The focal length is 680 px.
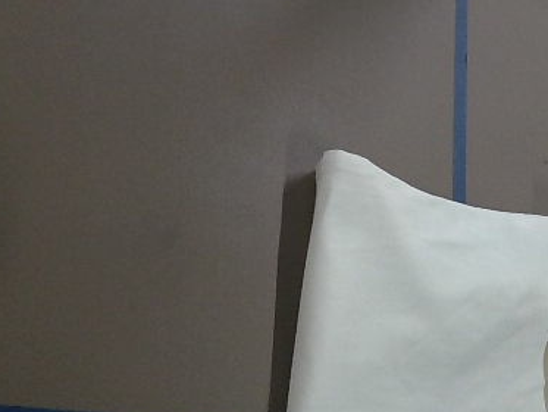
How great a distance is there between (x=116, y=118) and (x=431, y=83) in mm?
198

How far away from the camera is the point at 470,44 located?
44.3 cm

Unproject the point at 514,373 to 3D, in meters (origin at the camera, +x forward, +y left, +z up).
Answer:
(0.394, -0.141, -0.097)

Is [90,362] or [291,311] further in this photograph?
[291,311]

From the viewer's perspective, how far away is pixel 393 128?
39.9 cm

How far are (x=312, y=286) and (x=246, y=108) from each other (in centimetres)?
9.9

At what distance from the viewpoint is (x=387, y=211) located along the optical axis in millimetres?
377

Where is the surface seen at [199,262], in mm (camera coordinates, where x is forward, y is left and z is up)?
(328, 36, -27)

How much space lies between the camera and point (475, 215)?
1.336 feet

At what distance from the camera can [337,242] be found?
14.12 inches

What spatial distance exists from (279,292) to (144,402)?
0.085 meters

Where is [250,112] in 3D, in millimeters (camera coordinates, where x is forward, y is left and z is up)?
(359, 12, 49)

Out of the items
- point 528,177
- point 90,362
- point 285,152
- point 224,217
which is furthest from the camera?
point 528,177

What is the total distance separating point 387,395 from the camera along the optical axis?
1.154 ft

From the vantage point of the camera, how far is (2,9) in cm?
31.4

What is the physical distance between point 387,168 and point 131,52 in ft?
0.508

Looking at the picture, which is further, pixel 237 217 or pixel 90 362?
pixel 237 217

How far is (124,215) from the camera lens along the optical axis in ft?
1.039

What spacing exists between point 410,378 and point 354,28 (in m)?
0.202

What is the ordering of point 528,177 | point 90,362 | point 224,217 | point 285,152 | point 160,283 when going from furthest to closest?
point 528,177
point 285,152
point 224,217
point 160,283
point 90,362

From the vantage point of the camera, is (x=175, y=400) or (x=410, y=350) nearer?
(x=175, y=400)

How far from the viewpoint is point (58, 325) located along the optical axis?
0.962 ft

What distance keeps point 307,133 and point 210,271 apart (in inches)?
3.79
